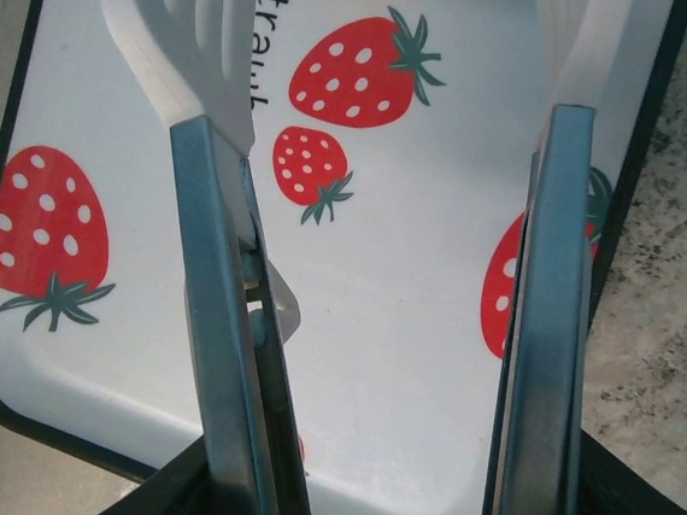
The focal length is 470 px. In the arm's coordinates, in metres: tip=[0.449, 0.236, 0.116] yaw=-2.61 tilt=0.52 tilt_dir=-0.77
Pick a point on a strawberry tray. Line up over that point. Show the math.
Strawberry tray: pixel (400, 95)
Going straight down, the gripper lands at: (430, 343)
Gap right in the image ≈ -0.011 m
Gap up in the image ≈ 0.102 m
Image right, in the arm's axes = (cos(yaw), sin(yaw)) = (cos(-2.61), sin(-2.61)) = (-0.862, -0.507)
Image up, in the arm's axes = (-sin(yaw), cos(yaw)) = (0.507, -0.862)
Move = gap right × image right + gap up × image up = -0.011 × (-0.862, -0.507) + 0.102 × (0.507, -0.862) = (0.061, -0.082) m
New position = tip + move = (0.449, 0.236) + (0.061, -0.082) = (0.510, 0.154) m
Distance to move = √(0.061² + (-0.082)²) = 0.102 m
Lined up before moving (within 0.02 m)? 0.102 ≥ 0.02, so no
